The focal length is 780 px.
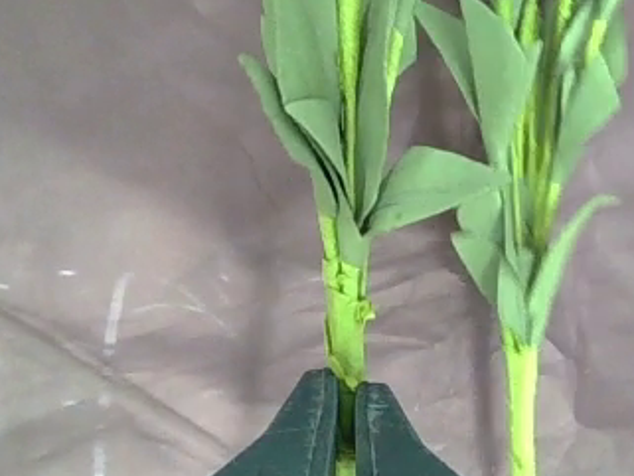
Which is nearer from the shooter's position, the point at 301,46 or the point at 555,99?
the point at 301,46

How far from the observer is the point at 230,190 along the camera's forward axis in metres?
0.231

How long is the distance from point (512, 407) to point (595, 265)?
0.054 m

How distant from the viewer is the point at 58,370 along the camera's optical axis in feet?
0.759

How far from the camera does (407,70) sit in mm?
233

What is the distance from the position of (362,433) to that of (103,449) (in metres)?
0.148

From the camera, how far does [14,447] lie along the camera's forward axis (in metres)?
0.232

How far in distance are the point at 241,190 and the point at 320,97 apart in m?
0.111

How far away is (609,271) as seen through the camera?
243 millimetres

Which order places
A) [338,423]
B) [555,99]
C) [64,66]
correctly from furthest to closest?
[64,66]
[555,99]
[338,423]

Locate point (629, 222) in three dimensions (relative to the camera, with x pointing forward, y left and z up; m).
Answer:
(0.242, -0.100, 0.005)

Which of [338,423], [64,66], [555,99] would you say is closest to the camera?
[338,423]

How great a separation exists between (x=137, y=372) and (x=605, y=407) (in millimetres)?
150

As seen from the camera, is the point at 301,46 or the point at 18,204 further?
the point at 18,204

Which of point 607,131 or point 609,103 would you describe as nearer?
point 609,103

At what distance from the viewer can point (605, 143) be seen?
0.240m

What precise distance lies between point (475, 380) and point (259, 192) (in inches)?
3.52

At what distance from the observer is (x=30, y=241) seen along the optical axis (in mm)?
228

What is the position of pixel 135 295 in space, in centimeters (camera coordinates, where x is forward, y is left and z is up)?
(23.2, 5.4, -1.7)

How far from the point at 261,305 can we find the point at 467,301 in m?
0.064

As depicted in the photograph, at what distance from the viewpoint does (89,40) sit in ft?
0.742

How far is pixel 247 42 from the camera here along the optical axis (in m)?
0.229

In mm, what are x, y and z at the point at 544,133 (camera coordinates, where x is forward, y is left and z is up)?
(206, -61, 28)
